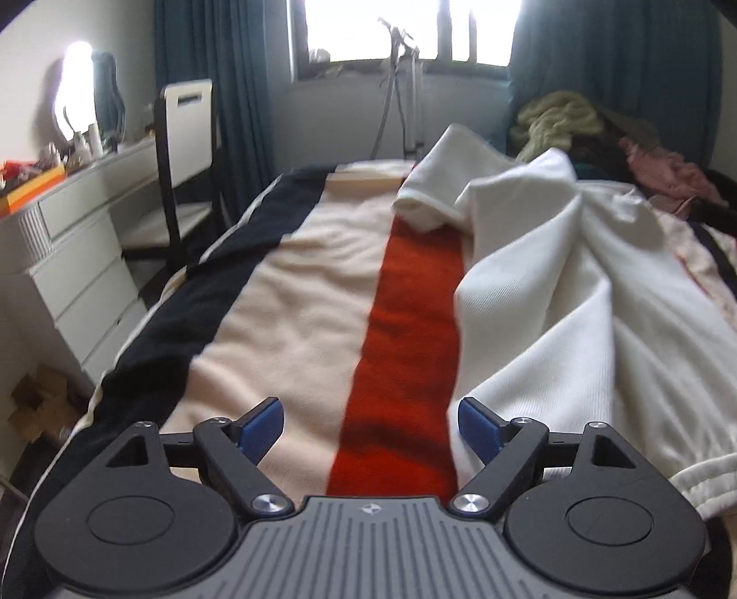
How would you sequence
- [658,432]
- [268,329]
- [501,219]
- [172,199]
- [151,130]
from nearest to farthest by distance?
[658,432]
[268,329]
[501,219]
[172,199]
[151,130]

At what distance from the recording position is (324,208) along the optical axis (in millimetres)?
469

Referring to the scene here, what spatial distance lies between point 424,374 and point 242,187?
5.709 ft

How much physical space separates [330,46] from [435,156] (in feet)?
4.945

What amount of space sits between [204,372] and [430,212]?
330 millimetres

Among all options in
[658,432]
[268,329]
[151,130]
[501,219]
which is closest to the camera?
[658,432]

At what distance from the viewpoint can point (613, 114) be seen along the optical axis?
3.529 ft

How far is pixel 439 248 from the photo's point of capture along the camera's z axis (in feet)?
1.298

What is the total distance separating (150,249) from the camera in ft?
3.535

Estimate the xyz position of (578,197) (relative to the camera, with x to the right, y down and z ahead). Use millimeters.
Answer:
(222, -132, 305)

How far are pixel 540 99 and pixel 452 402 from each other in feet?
5.224

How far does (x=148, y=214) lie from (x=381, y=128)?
3.848ft

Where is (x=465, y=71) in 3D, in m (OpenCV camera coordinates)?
(0.465, -1.239, 1.338)

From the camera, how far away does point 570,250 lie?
265mm

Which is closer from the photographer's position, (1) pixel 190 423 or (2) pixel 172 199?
(1) pixel 190 423

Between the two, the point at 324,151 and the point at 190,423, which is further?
the point at 324,151

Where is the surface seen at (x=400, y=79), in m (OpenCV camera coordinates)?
(0.129, -1.111, 1.304)

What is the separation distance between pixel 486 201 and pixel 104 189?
1.135m

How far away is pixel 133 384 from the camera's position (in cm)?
21.8

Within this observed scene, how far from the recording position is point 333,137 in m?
1.563

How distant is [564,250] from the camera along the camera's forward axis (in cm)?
25.8

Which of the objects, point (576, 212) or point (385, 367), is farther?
point (576, 212)

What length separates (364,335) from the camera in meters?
0.274
